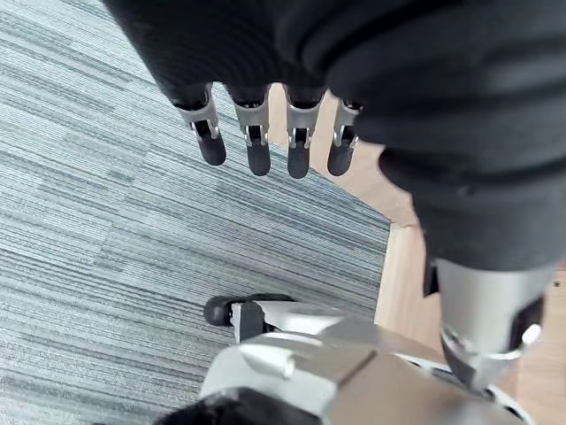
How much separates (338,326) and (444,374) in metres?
0.074

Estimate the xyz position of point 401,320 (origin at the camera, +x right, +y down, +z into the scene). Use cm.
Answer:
(23.8, 21.6, 58.0)

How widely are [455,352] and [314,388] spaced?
3.6 cm

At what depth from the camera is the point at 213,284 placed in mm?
546

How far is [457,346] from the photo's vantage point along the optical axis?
0.063 meters

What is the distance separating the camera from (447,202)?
46mm

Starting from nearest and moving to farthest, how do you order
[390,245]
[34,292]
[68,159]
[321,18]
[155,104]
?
[321,18] < [34,292] < [68,159] < [155,104] < [390,245]

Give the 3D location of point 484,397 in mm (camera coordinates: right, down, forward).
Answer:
(60, 55, 83)

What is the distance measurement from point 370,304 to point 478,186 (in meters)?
0.649

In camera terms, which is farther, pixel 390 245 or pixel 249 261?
pixel 390 245

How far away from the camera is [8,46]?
1.700ft

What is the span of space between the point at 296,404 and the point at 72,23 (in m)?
0.822

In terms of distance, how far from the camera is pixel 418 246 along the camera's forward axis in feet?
2.049

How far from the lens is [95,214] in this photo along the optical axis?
0.511 metres

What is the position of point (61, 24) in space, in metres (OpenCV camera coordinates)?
(-0.484, -0.412, 0.554)

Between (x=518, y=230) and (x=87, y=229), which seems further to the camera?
(x=87, y=229)

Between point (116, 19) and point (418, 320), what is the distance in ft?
2.203

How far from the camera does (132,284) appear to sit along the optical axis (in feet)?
1.659

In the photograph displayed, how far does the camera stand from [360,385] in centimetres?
7.4

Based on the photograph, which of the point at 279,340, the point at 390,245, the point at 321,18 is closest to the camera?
the point at 321,18

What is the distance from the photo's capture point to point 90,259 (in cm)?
49.4

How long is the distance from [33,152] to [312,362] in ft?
2.195

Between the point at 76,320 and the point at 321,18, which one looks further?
the point at 76,320
